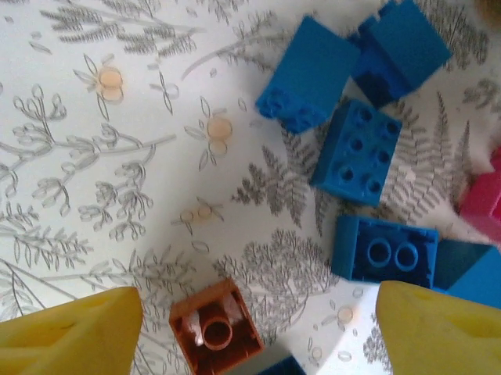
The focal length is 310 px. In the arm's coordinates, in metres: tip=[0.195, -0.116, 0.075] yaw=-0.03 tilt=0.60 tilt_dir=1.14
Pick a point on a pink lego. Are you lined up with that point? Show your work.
Pink lego: pixel (481, 207)
Spot straight below the gripper: (226, 267)
Offset right in the picture ≈ 0.142 m
Offset up in the picture ≈ 0.029 m
Picture right, in the arm's axes = (cos(yaw), sin(yaw)) = (cos(-0.03), sin(-0.03)) = (1.000, -0.030)
Picture up, in the arm's axes = (-sin(yaw), cos(yaw)) = (0.030, 1.000)
Move = offset right × picture right + offset up × picture up = 0.142 × (1.000, -0.030) + 0.029 × (0.030, 1.000) = (0.143, 0.025) m
Target = tip + move = (0.195, -0.116) + (0.143, 0.025) = (0.338, -0.091) m
Distance to move = √(0.143² + 0.025²) = 0.145 m
Lined up (within 0.02 m)? 0.145 ≥ 0.02, so no
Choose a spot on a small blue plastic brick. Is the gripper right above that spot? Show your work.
Small blue plastic brick: pixel (301, 95)
Spot straight below the gripper: (226, 267)
Offset right in the picture ≈ 0.029 m
Offset up in the picture ≈ 0.079 m
Picture right, in the arm's axes = (cos(yaw), sin(yaw)) = (cos(-0.03), sin(-0.03)) = (1.000, -0.030)
Picture up, in the arm's axes = (-sin(yaw), cos(yaw)) = (0.030, 1.000)
Move = offset right × picture right + offset up × picture up = 0.029 × (1.000, -0.030) + 0.079 × (0.030, 1.000) = (0.031, 0.078) m
Target = tip + move = (0.195, -0.116) + (0.031, 0.078) = (0.226, -0.038) m
Distance to move = √(0.031² + 0.078²) = 0.084 m
Lined up (within 0.02 m)? 0.084 ≥ 0.02, so no
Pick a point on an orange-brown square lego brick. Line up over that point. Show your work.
Orange-brown square lego brick: pixel (230, 337)
Spot straight below the gripper: (226, 267)
Offset right in the picture ≈ -0.002 m
Offset up in the picture ≈ -0.026 m
Picture right, in the arm's axes = (cos(yaw), sin(yaw)) = (cos(-0.03), sin(-0.03)) = (1.000, -0.030)
Picture up, in the arm's axes = (-sin(yaw), cos(yaw)) = (0.030, 1.000)
Move = offset right × picture right + offset up × picture up = -0.002 × (1.000, -0.030) + (-0.026) × (0.030, 1.000) = (-0.003, -0.026) m
Target = tip + move = (0.195, -0.116) + (-0.003, -0.026) = (0.192, -0.142) m
Distance to move = √((-0.003)² + (-0.026)²) = 0.026 m
Already lined up (within 0.02 m)? 0.026 ≥ 0.02, so no
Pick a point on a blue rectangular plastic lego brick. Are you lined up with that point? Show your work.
Blue rectangular plastic lego brick: pixel (376, 250)
Spot straight below the gripper: (226, 267)
Offset right in the picture ≈ 0.074 m
Offset up in the picture ≈ 0.008 m
Picture right, in the arm's axes = (cos(yaw), sin(yaw)) = (cos(-0.03), sin(-0.03)) = (1.000, -0.030)
Picture up, in the arm's axes = (-sin(yaw), cos(yaw)) = (0.030, 1.000)
Move = offset right × picture right + offset up × picture up = 0.074 × (1.000, -0.030) + 0.008 × (0.030, 1.000) = (0.074, 0.006) m
Target = tip + move = (0.195, -0.116) + (0.074, 0.006) = (0.269, -0.110) m
Distance to move = √(0.074² + 0.006²) = 0.074 m
Lined up (within 0.02 m)? 0.074 ≥ 0.02, so no
